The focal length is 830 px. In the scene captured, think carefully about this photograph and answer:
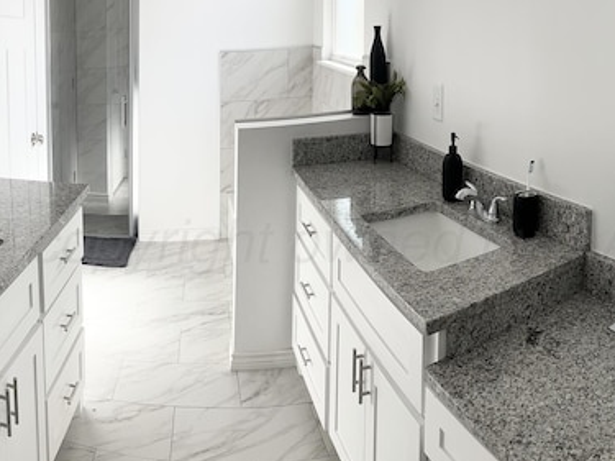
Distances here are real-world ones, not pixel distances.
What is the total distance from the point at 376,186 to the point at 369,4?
118cm

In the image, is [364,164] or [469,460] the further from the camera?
[364,164]

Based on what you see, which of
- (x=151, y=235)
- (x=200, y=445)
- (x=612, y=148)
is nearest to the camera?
(x=612, y=148)

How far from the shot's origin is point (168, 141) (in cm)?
554

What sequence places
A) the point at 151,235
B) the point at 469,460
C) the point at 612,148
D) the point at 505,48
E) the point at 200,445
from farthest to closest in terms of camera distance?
the point at 151,235, the point at 200,445, the point at 505,48, the point at 612,148, the point at 469,460

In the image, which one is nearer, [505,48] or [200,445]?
[505,48]

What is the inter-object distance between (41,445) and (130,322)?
5.88 ft

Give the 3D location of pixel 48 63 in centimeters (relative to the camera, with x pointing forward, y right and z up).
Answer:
(563, -178, 115)

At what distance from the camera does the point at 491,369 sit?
1.56 meters

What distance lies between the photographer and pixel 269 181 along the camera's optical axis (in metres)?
3.32

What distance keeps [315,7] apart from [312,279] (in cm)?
302

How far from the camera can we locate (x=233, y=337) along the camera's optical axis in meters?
3.51

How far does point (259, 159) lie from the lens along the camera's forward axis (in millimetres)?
3285

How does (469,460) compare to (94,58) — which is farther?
(94,58)

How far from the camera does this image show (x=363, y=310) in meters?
2.19

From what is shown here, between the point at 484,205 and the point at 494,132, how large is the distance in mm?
219

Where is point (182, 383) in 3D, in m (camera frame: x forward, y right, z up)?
(3.40, -0.52, -0.63)

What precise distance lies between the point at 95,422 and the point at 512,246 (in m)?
1.73

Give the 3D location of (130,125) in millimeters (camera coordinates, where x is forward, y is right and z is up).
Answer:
(5694, -1225, 726)

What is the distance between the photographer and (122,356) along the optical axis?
144 inches

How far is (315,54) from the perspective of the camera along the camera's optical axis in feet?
18.0

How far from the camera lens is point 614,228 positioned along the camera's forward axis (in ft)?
6.13

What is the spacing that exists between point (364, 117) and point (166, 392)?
1.36 metres
